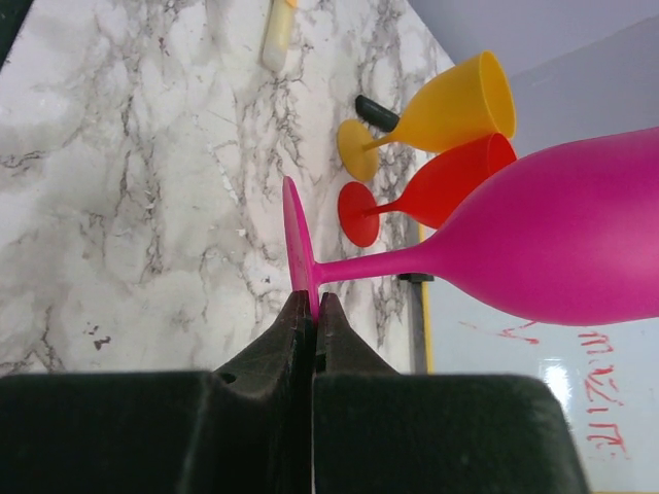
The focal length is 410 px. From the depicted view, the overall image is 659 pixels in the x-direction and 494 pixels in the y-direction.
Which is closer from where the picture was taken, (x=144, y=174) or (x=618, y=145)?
(x=618, y=145)

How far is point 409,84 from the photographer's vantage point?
60.1cm

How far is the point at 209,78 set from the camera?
332mm

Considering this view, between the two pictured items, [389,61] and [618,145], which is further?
[389,61]

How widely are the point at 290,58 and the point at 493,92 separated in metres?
0.206

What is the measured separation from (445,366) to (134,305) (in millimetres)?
353

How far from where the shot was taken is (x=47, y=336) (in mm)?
224

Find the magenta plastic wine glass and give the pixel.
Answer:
(577, 237)

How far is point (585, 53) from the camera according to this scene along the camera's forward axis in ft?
2.474

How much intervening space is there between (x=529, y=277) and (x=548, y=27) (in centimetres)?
78.3

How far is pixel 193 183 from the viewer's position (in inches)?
12.09

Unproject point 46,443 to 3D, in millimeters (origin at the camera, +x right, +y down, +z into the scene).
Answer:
(-21, 14, 30)

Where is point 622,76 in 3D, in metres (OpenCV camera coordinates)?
(0.507, -0.303, 0.697)

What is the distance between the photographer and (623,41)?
713mm

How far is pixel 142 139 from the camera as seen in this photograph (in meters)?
0.282

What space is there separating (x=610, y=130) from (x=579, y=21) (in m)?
0.208

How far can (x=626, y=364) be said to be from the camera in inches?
18.14
